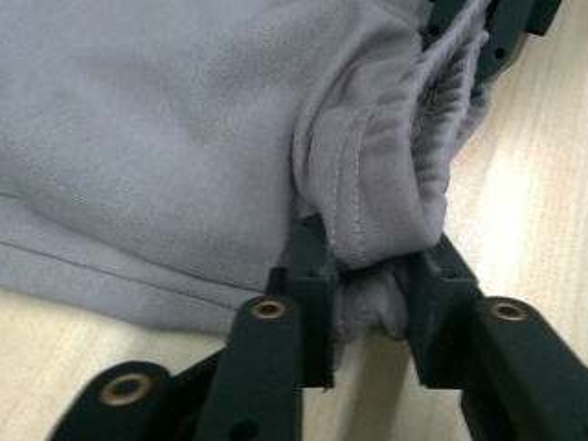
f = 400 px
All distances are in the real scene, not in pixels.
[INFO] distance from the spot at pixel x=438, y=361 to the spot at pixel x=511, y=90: 105 mm
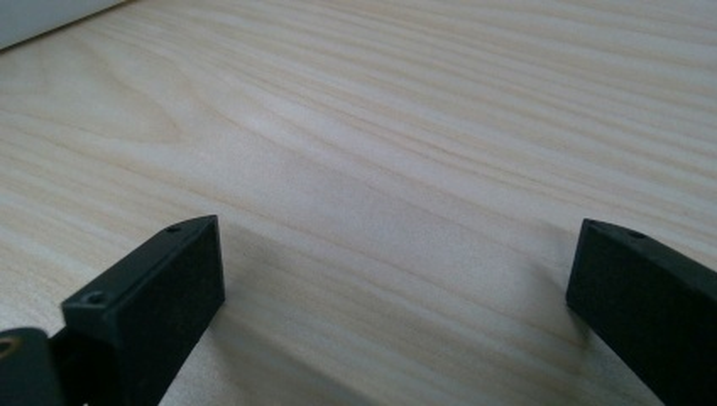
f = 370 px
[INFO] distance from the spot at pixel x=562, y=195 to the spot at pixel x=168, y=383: 115 mm
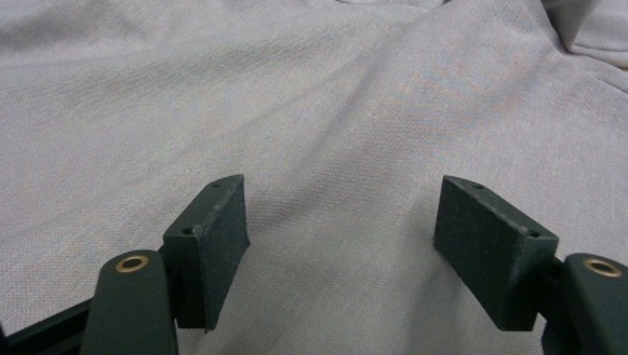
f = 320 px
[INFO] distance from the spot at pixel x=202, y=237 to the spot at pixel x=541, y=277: 69 mm
